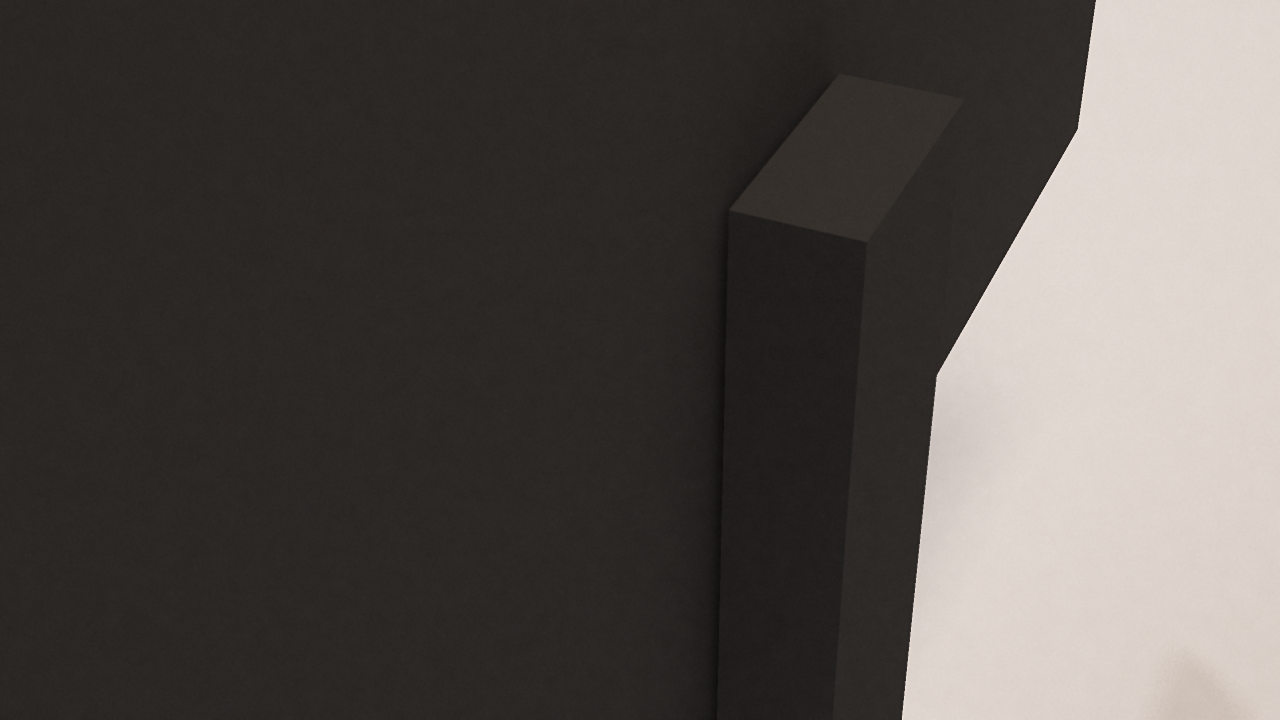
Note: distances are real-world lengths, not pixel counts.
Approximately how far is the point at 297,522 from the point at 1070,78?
435 mm

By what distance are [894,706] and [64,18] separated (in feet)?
1.059

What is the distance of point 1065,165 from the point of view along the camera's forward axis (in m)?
0.901

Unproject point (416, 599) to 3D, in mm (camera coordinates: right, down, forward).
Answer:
(-30, 32, 261)

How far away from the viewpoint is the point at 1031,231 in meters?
0.854

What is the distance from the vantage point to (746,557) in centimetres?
37.8

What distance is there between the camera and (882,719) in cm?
44.1

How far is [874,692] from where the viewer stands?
0.425m

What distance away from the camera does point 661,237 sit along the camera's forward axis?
0.312 meters

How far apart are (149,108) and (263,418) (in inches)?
1.73

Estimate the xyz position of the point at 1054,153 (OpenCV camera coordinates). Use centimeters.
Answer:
(13.1, -6.5, 61.6)

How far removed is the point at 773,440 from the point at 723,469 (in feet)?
0.046

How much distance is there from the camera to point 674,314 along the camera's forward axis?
0.327 meters

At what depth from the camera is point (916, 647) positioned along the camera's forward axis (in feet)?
2.118

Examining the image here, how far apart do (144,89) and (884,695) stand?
0.293m

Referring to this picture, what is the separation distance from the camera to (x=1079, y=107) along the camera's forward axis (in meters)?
0.638

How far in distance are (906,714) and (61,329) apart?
479 mm

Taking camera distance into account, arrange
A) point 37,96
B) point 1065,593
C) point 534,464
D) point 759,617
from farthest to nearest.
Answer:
1. point 1065,593
2. point 759,617
3. point 534,464
4. point 37,96

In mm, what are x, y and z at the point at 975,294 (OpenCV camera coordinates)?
(95, -19, 556)

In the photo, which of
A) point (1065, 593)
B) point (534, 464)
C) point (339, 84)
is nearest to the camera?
point (339, 84)

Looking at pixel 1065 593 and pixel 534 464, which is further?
pixel 1065 593

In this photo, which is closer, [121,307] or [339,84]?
[121,307]
